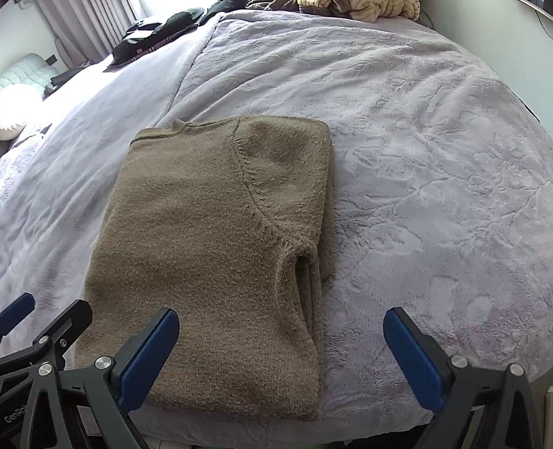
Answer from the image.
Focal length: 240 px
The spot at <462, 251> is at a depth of 157 millimeters.
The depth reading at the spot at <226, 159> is 203 millimeters.
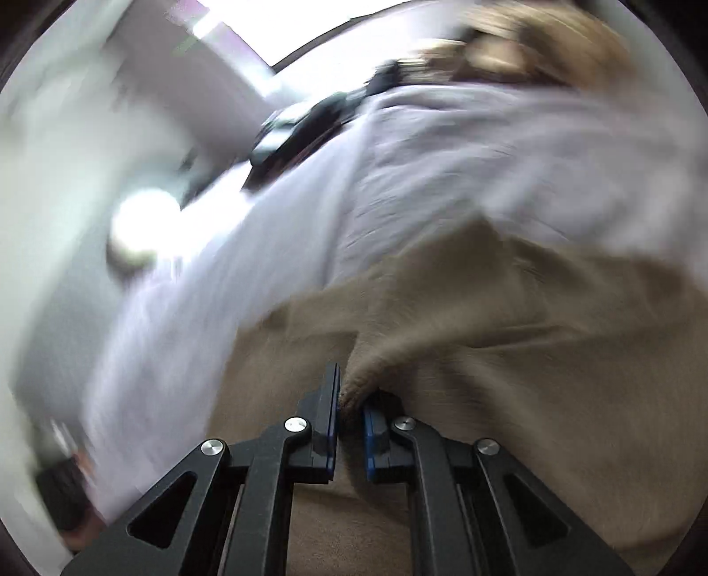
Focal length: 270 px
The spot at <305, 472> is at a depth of 67 millimeters.
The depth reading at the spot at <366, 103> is 597 millimeters.
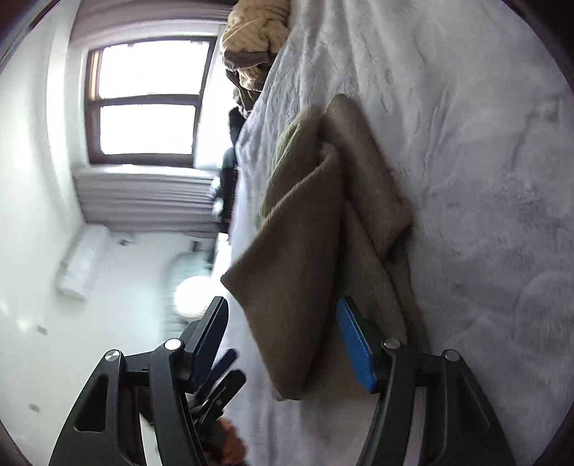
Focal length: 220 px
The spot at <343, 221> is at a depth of 142 millimeters.
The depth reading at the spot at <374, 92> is 117 millimeters.
